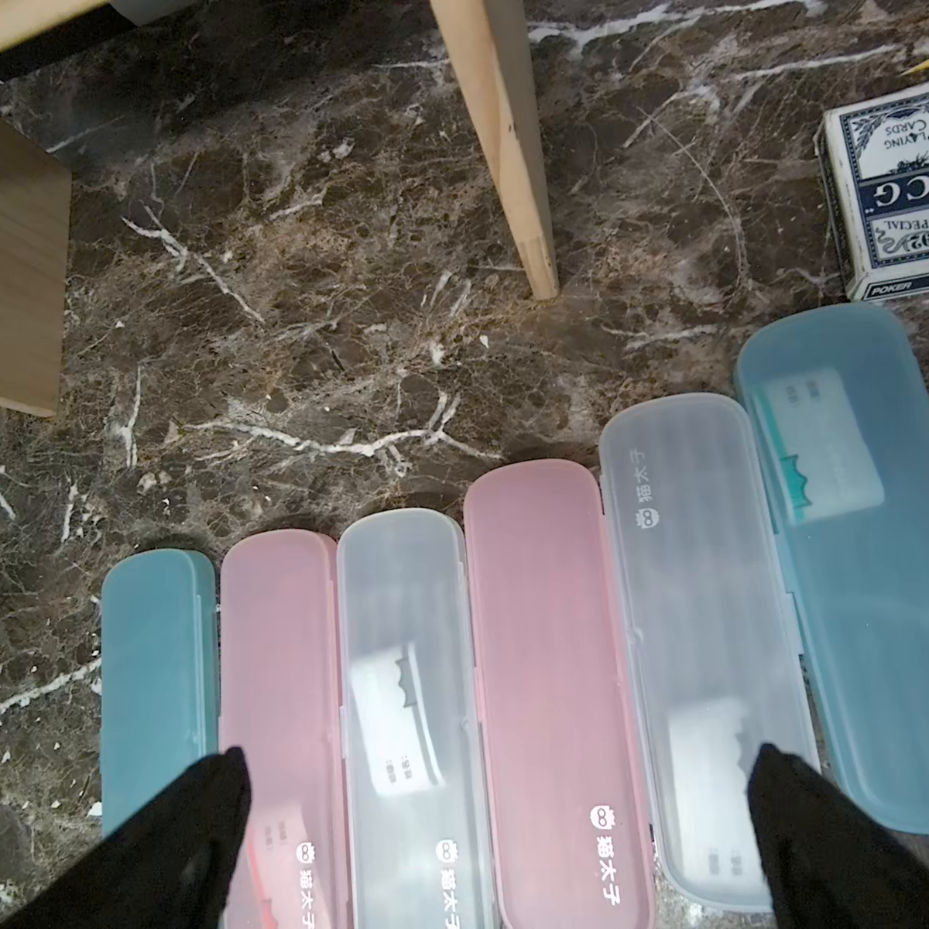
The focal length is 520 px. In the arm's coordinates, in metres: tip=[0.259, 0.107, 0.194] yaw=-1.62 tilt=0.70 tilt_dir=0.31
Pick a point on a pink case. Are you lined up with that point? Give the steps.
Pink case: pixel (574, 856)
Where the gripper would land if lowered vertically: (594, 656)
Offset right in the picture ~ -0.012 m
Offset up in the picture ~ -0.084 m
Picture right, in the arm's axes = (cos(yaw), sin(yaw)) = (cos(-1.62), sin(-1.62)) = (-0.049, -0.999)
Picture up, in the arm's axes = (-sin(yaw), cos(yaw)) = (0.999, -0.049)
Move = offset right * picture right + offset up * picture up = -0.012 * (-0.049, -0.999) + (-0.084) * (0.999, -0.049) = (-0.083, 0.016) m
Target = tip + move = (0.259, 0.107) + (-0.083, 0.016) = (0.176, 0.123) m
Length of the move = sqrt((-0.083)**2 + 0.016**2) = 0.085 m
Lined up (within 0.02 m)? 0.085 >= 0.02, so no
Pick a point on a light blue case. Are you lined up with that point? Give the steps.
Light blue case: pixel (914, 675)
Where the gripper would land if lowered vertically: (594, 656)
Offset right in the picture ~ 0.134 m
Offset up in the picture ~ -0.001 m
Picture right, in the arm's axes = (cos(yaw), sin(yaw)) = (cos(-1.62), sin(-1.62)) = (-0.049, -0.999)
Picture up, in the arm's axes = (-sin(yaw), cos(yaw)) = (0.999, -0.049)
Move = offset right * picture right + offset up * picture up = 0.134 * (-0.049, -0.999) + (-0.001) * (0.999, -0.049) = (-0.008, -0.134) m
Target = tip + move = (0.259, 0.107) + (-0.008, -0.134) = (0.251, -0.027) m
Length of the move = sqrt((-0.008)**2 + (-0.134)**2) = 0.134 m
Lined up (within 0.02 m)? 0.134 >= 0.02, so no
